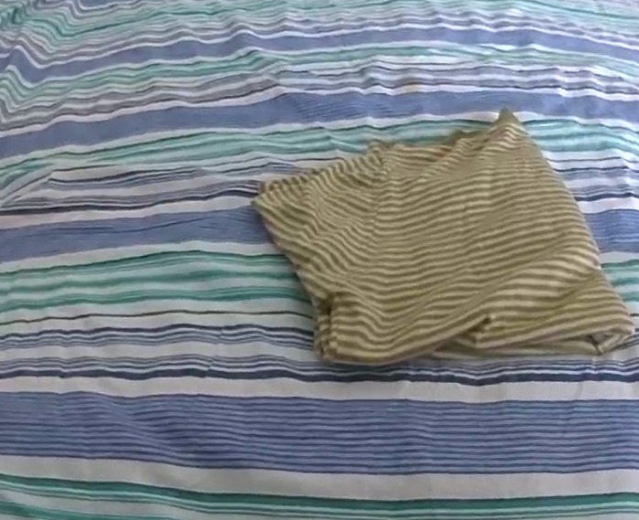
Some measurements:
### How far off is the small olive-and-cream striped garment near column 441, row 248 from whoever took this picture, in m? Tell me briefly.
Close to 0.404 meters.

